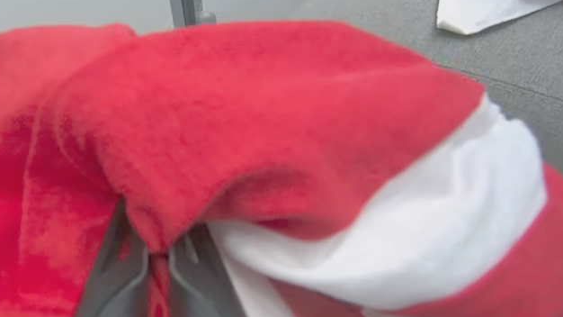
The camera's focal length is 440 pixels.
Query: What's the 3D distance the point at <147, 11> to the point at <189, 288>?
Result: 66.0 centimetres
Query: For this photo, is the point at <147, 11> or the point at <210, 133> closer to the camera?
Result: The point at <210, 133>
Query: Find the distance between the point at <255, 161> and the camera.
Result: 7.8 centimetres
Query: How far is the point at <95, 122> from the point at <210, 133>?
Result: 2.2 centimetres
